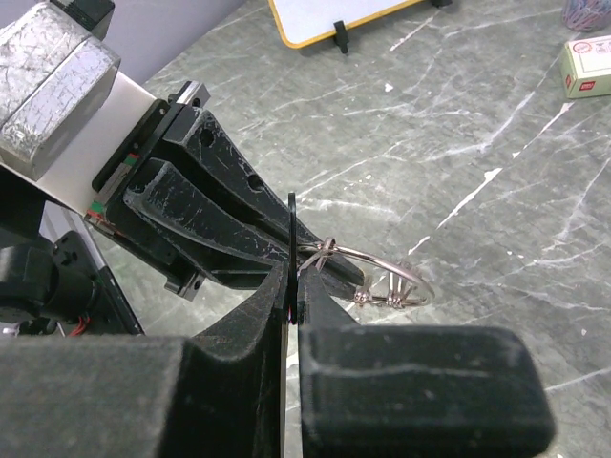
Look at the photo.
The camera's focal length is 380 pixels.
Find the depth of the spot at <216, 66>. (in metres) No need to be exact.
Its depth is about 0.59 m.
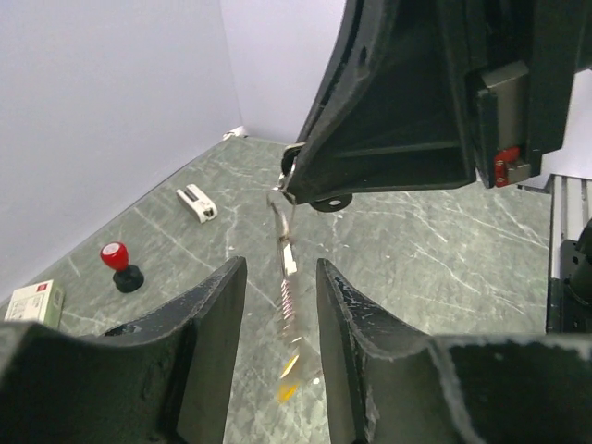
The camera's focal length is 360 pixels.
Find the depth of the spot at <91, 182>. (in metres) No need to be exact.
Its depth is about 0.65 m.
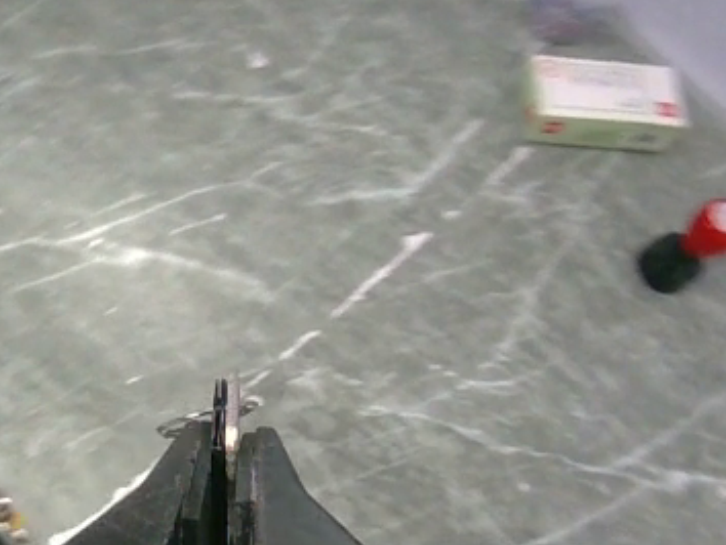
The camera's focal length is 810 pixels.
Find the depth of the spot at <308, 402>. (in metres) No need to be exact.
Its depth is about 0.50 m.
